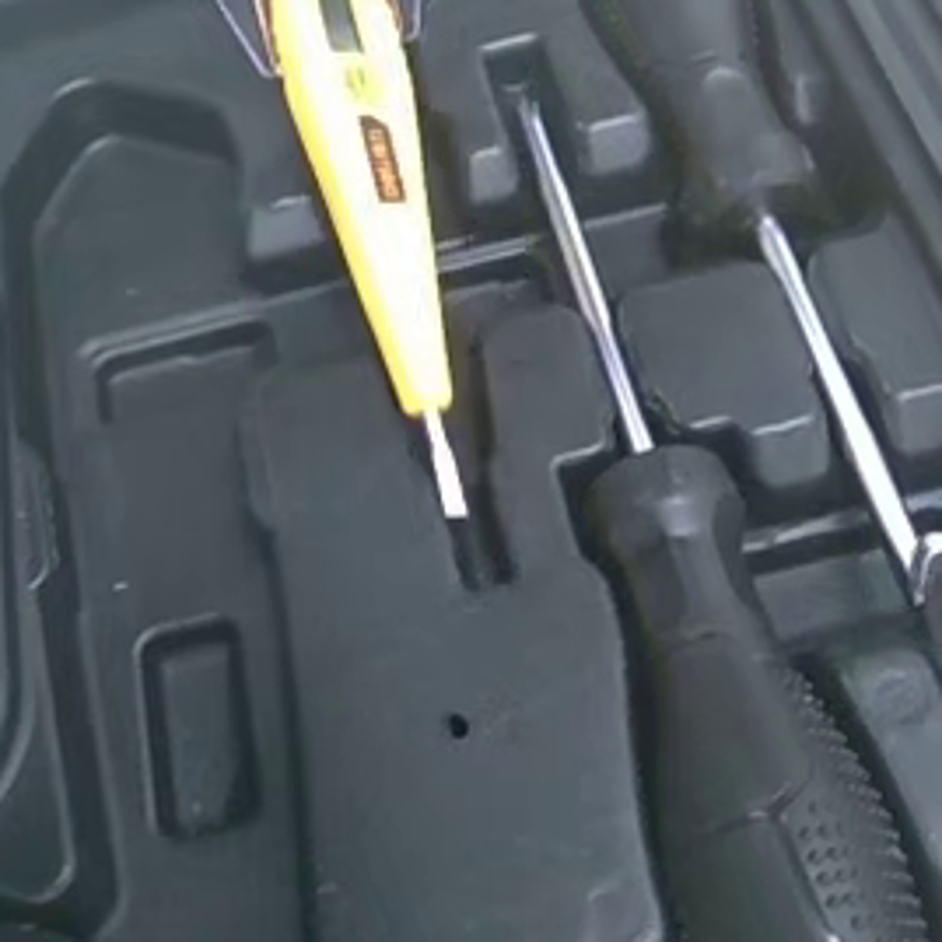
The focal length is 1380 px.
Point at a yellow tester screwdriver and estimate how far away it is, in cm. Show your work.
Location: (337, 40)
Edges: (313, 167), (420, 145)
Size in the image = sqrt((420 - 313)^2 + (167 - 145)^2) = 109 px
Physical size: about 1.6 cm
Distance from the camera = focal length * physical size / size in the image = 1380 * 1.6 / 109 = 20.3 cm
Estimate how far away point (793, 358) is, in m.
0.184
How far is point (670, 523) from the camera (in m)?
0.173
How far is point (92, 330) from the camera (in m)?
0.215
